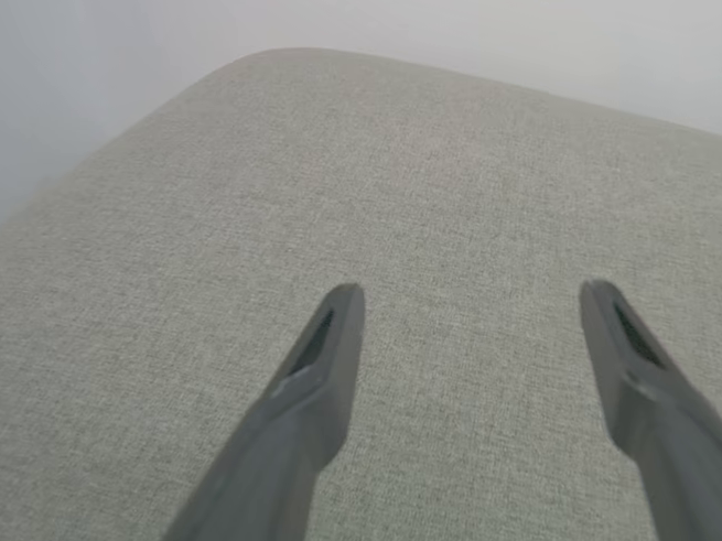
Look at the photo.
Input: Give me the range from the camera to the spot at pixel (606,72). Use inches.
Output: 23.0 in
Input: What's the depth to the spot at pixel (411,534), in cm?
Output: 19.7 cm
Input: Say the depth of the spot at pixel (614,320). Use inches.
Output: 3.3 in
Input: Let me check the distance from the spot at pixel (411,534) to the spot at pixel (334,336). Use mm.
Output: 130 mm
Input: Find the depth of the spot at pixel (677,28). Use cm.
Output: 52.7 cm
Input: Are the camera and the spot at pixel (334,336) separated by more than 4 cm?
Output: Yes
